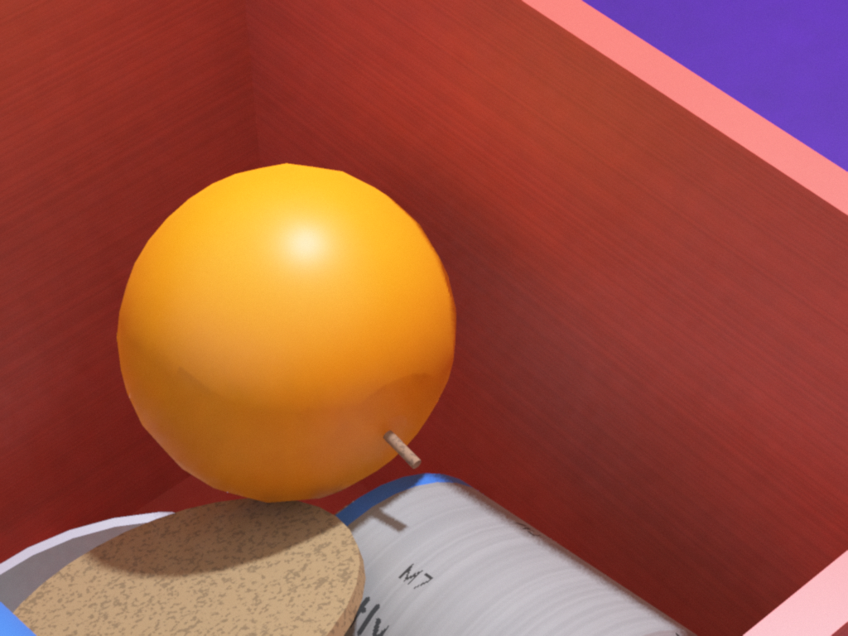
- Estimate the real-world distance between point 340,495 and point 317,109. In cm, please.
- 14.1 cm
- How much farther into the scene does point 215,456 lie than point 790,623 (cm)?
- 13.0 cm
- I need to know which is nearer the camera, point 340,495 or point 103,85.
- point 103,85
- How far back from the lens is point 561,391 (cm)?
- 51.2 cm
